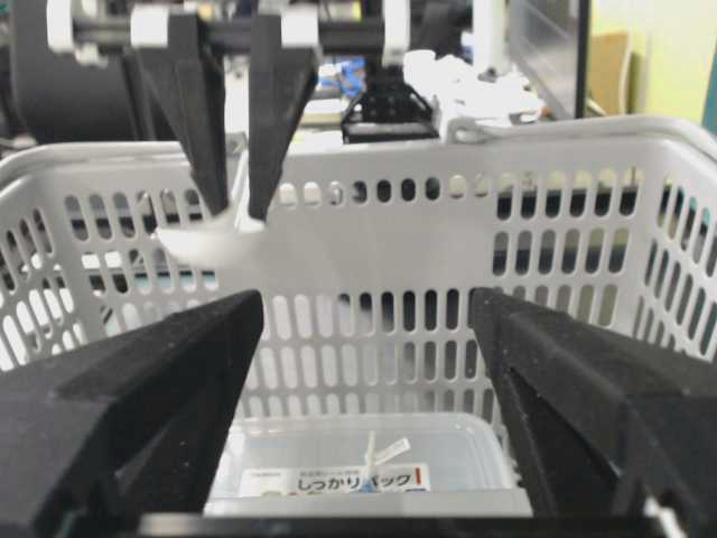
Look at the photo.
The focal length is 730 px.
Tell me the distance between the camera and the basket at (471, 168). Reply in plain English.

Seen from the camera, the basket at (471, 168) lies at a depth of 351 millimetres.

in the picture how much farther away the spot at pixel (287, 30) is than the spot at pixel (528, 396)
Reply in plain English.

The spot at pixel (287, 30) is farther from the camera than the spot at pixel (528, 396) by 114 millimetres.

Range to the spot at pixel (713, 267)? Reply in plain English.

In this image, the depth of the spot at pixel (713, 267) is roughly 298 millimetres.

For this image, determine the depth of the container at (364, 448). Reply in plain English.

The image puts the container at (364, 448) at a depth of 379 millimetres.

From this vantage point, how far off is the spot at pixel (278, 118)? Reply in plain English.

The distance from the camera to the spot at pixel (278, 118) comes out to 241 millimetres.

